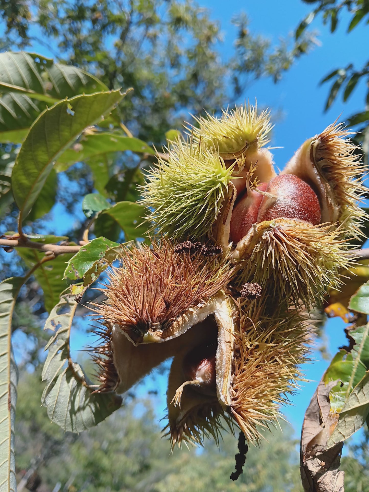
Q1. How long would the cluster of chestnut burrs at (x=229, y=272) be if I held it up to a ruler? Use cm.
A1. 13.1

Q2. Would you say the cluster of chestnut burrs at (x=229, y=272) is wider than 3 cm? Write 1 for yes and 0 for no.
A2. 1

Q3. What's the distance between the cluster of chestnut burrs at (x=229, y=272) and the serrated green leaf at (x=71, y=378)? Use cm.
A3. 9.4

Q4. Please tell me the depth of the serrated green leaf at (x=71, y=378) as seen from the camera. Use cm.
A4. 21.0

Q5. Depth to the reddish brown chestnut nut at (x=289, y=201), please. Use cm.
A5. 17.8

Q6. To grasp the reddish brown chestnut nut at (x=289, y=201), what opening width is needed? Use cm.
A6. 2.3

